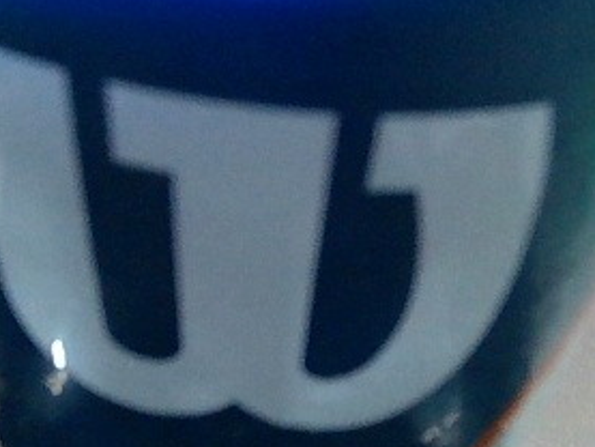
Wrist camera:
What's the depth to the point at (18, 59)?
Around 11.5 cm
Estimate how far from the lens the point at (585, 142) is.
Around 14.3 cm
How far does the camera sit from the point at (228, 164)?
Around 12.5 cm
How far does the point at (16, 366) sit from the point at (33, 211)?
Around 2.4 cm
